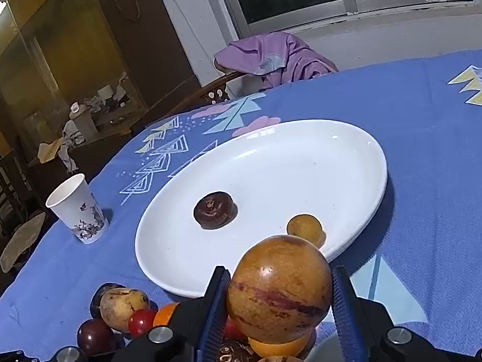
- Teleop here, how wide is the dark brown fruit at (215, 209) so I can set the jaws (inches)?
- 1.7 in wide.
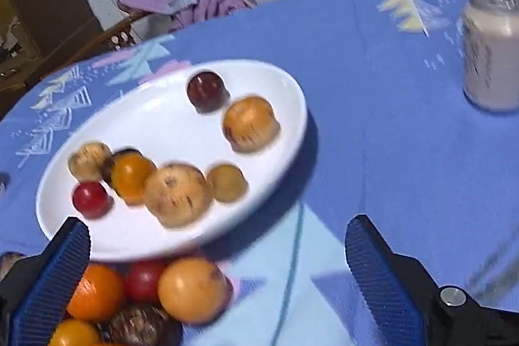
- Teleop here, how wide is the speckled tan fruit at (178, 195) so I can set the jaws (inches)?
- 1.8 in wide.
